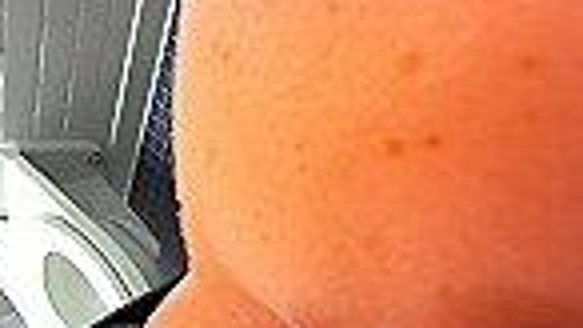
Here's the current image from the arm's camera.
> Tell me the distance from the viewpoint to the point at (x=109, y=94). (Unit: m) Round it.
1.13
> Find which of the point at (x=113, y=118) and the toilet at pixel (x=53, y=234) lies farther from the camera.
point at (x=113, y=118)
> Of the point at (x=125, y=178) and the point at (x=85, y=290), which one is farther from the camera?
point at (x=125, y=178)
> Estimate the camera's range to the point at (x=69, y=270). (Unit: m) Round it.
0.94
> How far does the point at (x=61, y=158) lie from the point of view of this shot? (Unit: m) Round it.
1.03
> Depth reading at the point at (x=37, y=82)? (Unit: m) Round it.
0.94
